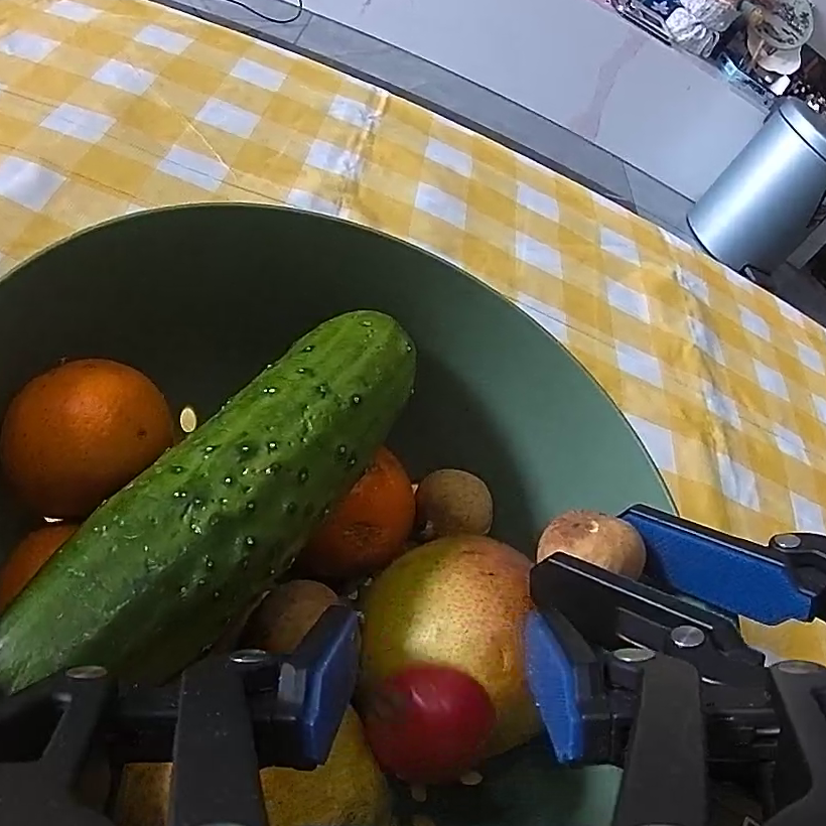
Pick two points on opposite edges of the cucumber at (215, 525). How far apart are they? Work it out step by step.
Physical size ≈ 3.6 cm
Opposite edges: (154, 464), (272, 581)
Apparent size = sqrt((272 - 154)^2 + (581 - 464)^2) = 166 px
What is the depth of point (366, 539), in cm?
21.7
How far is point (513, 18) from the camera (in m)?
1.424
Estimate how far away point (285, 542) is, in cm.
16.3
